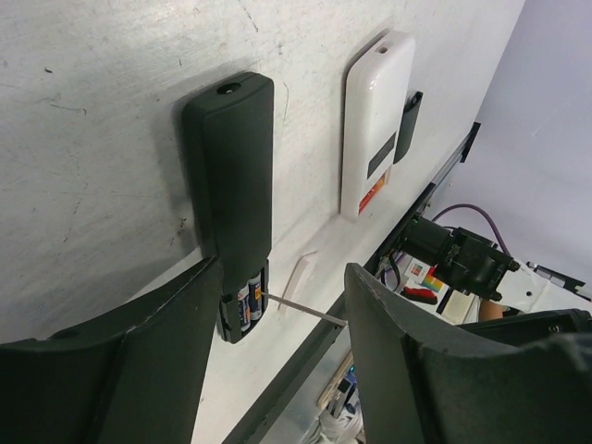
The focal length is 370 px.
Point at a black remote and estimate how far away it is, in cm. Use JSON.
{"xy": [231, 176], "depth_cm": 13.2}
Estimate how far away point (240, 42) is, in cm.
12.2
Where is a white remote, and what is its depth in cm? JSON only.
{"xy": [375, 120], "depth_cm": 20.7}
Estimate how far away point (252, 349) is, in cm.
27.4
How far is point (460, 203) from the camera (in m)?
0.827
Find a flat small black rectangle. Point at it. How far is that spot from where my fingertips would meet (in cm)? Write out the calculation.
Where the fingertips would meet: at (281, 268), depth ≈ 14.9 cm
Flat small black rectangle: at (410, 116), depth ≈ 30.0 cm
Forward = object depth − fingertip depth = 30.0 − 14.9 = 15.1 cm
Right of the fingertips ≈ 10.1 cm
Down from the fingertips ≈ -10.8 cm
Distance = √(forward² + right² + down²) = √(15.1² + 10.1² + (-10.8)²) = 21.1 cm
